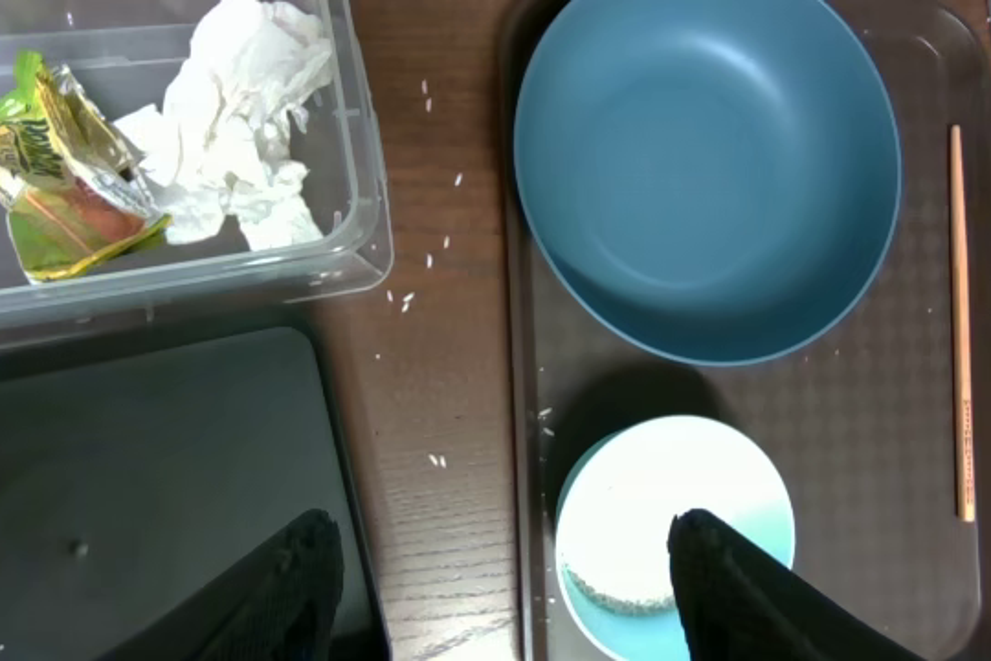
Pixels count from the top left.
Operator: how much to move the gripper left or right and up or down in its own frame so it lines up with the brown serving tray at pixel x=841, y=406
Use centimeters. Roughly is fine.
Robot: 20 cm right and 12 cm down
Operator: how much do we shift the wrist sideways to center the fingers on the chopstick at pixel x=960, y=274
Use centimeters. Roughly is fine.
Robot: 28 cm right
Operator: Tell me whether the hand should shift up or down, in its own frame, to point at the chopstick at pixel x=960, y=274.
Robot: down
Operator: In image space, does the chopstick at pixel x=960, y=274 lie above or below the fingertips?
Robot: above
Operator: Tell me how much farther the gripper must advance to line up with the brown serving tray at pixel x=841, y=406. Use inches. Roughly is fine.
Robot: about 9 in
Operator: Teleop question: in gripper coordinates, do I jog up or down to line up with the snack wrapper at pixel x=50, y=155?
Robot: up
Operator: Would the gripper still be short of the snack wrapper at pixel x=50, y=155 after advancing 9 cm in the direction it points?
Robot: yes
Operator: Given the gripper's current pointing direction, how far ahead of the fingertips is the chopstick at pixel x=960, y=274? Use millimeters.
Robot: about 269 mm
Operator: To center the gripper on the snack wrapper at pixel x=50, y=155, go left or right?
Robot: left
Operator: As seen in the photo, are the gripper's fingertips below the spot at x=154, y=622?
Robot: no
